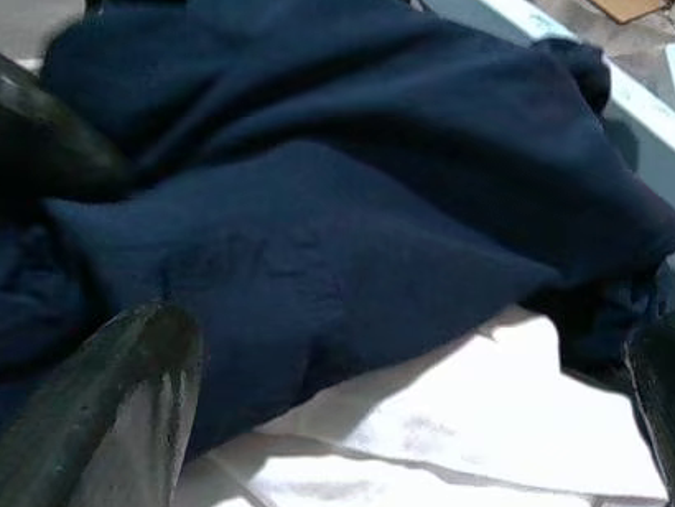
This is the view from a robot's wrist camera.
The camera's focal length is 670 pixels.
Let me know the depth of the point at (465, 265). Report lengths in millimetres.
around 202 millimetres
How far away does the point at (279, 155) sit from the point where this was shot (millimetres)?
around 197 millimetres
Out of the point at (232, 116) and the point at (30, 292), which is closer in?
the point at (30, 292)
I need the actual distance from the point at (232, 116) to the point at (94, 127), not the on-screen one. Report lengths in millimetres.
around 39 millimetres
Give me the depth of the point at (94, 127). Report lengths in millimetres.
around 197 millimetres
